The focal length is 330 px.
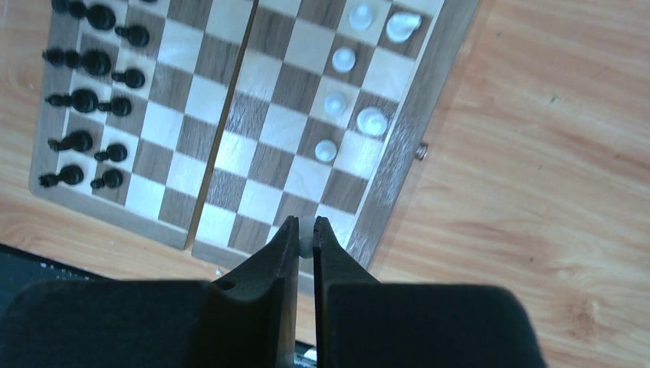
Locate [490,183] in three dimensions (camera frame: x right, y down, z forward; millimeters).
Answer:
(140, 1, 273)

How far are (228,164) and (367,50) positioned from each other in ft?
0.44

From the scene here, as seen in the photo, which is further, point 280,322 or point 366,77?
point 366,77

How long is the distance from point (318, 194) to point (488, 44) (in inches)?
6.83

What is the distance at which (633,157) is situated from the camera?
26.0 cm

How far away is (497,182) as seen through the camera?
0.27m

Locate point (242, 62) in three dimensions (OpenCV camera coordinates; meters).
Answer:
(-0.057, -0.087, 0.239)

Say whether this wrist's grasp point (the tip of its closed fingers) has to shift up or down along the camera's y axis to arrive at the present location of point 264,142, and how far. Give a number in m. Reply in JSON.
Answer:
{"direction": "up", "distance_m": 0.050}

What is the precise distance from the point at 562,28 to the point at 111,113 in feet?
1.15

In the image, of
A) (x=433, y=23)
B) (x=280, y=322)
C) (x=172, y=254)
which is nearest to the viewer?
(x=280, y=322)

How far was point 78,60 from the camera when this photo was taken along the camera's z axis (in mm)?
222

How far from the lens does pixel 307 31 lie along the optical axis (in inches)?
9.10

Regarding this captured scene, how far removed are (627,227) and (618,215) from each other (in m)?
0.01

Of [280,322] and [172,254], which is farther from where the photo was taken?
[172,254]

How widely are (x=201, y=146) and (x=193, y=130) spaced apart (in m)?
0.01

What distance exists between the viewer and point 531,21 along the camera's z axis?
24.3 cm

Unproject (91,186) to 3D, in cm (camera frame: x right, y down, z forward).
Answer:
(-18.6, 0.4, 26.4)

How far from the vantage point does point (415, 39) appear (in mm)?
229

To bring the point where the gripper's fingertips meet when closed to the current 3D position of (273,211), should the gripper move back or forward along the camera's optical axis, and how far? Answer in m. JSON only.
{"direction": "forward", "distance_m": 0.115}

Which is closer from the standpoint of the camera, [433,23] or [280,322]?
[280,322]

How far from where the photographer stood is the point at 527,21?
0.24 meters

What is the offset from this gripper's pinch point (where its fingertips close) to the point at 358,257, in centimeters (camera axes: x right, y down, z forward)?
(3.6, 4.3, 12.1)

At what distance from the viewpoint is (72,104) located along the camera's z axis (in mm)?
248

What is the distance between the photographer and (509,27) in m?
0.24

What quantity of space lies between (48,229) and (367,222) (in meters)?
0.30

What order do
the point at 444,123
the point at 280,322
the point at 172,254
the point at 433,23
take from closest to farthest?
the point at 280,322 < the point at 433,23 < the point at 444,123 < the point at 172,254

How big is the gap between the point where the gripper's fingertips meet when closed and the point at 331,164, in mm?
110
